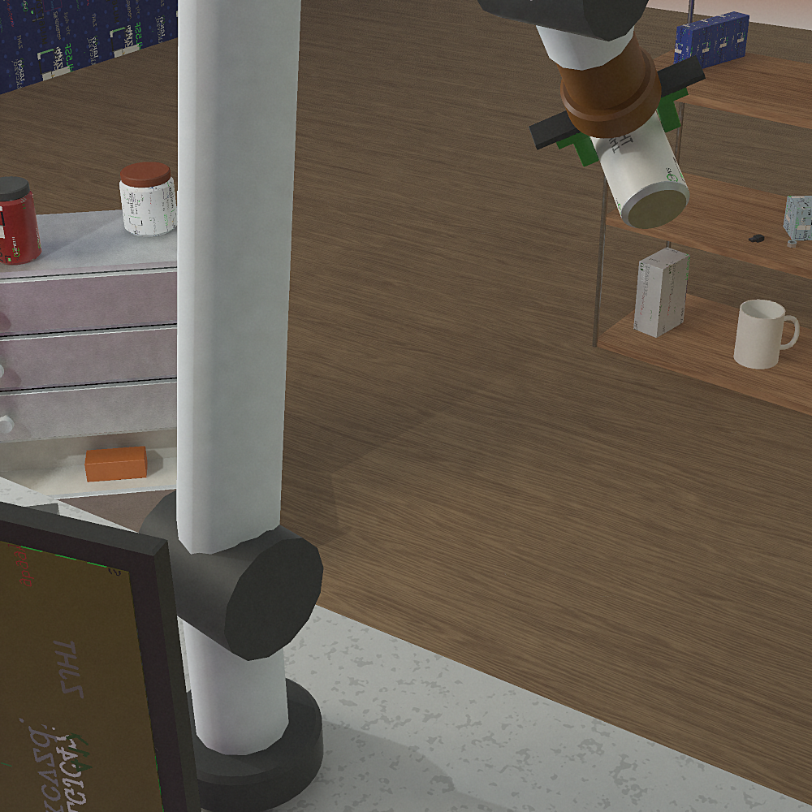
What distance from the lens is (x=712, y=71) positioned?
2.644 meters

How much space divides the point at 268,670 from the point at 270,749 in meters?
0.065

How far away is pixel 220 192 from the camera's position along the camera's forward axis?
72.7 centimetres

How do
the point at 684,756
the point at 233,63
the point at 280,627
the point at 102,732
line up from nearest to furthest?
1. the point at 102,732
2. the point at 233,63
3. the point at 280,627
4. the point at 684,756

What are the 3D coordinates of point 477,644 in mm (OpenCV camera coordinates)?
(110, 365, 2085)

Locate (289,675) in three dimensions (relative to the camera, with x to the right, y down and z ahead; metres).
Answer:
(-0.088, 0.203, 1.024)

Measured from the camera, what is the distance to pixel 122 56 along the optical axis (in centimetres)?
475.1

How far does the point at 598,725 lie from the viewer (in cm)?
97.6

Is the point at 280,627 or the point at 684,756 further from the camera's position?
the point at 684,756

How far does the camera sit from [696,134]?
13.173 ft

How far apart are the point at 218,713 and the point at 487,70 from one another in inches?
154.91

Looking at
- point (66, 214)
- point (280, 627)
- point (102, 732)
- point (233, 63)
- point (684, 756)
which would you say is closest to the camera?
point (102, 732)

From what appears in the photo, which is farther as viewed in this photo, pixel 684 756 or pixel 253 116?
pixel 684 756

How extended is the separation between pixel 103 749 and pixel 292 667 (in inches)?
23.68

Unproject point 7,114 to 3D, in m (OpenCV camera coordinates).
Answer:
(-1.238, -0.905, 4.230)

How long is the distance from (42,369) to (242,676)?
54.59 inches

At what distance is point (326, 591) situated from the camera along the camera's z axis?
7.215 feet

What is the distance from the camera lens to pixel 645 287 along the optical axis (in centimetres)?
286.2

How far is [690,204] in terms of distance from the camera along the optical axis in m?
2.797

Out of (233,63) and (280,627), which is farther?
(280,627)

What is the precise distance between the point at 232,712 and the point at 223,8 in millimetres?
449

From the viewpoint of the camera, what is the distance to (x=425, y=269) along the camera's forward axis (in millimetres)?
3238

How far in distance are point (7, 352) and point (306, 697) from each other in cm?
133.4
